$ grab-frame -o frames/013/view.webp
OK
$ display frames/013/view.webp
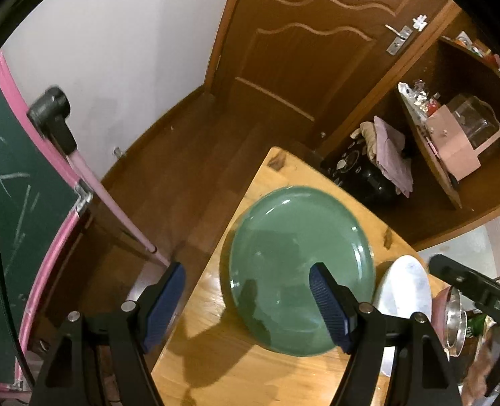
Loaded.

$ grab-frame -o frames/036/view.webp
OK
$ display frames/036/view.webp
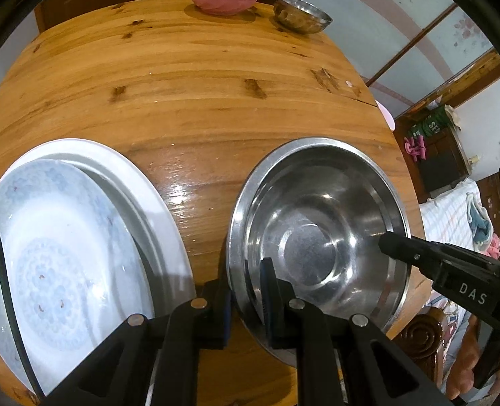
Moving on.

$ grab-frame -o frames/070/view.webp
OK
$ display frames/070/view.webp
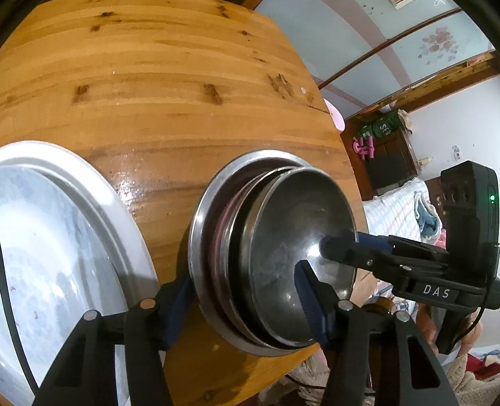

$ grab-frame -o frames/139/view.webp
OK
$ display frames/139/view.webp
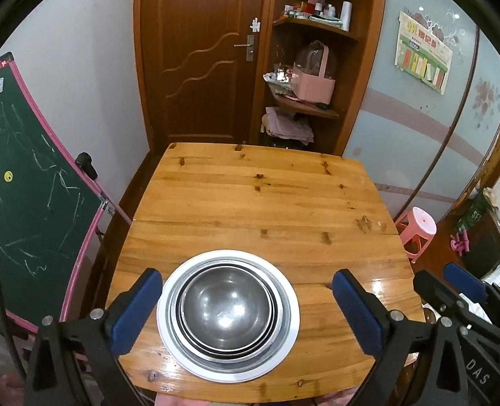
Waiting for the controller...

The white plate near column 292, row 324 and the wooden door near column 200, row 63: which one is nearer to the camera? white plate
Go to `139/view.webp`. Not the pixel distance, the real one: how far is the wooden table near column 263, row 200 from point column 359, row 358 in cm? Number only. 40.1
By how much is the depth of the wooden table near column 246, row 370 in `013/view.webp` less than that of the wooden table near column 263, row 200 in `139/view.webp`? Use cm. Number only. 34.3
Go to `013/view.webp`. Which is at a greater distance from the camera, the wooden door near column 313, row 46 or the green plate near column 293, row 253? wooden door
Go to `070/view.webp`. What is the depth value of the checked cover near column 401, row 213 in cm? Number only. 100.1
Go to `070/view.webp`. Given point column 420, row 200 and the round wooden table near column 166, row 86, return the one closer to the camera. round wooden table near column 166, row 86
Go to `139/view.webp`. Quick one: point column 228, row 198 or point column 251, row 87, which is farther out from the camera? point column 251, row 87
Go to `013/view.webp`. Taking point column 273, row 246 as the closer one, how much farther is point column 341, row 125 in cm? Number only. 87.2
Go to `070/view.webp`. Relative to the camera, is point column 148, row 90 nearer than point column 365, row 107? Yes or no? Yes.
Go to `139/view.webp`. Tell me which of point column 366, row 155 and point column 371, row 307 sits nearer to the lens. point column 371, row 307
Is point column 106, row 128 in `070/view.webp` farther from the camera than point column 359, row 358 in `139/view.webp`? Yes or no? No.
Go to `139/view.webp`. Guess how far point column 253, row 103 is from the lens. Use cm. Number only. 138.5
